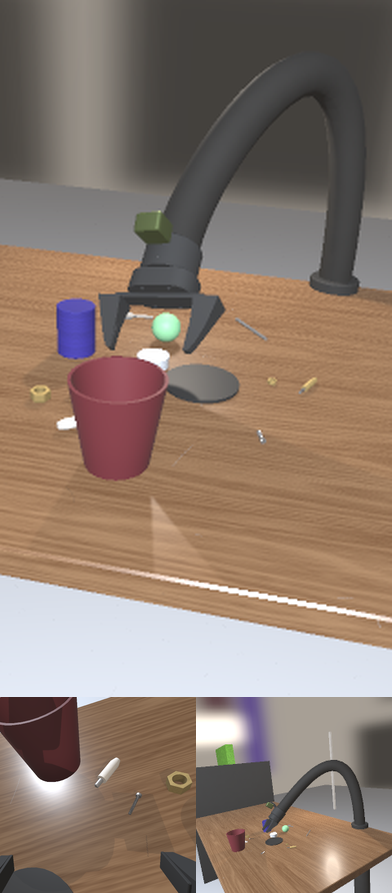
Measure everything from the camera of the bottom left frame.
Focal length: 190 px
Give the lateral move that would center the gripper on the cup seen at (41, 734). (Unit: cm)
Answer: I'd say 3.7 centimetres left.
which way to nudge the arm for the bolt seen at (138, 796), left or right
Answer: Right, that's it.
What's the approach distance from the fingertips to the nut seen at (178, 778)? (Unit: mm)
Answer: Approximately 83 millimetres.
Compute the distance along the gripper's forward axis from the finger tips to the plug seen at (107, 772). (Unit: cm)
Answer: I'd say 10.0 centimetres.
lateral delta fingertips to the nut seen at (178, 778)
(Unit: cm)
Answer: Roughly 9.5 centimetres right.
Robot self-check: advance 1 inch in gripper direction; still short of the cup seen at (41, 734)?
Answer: yes
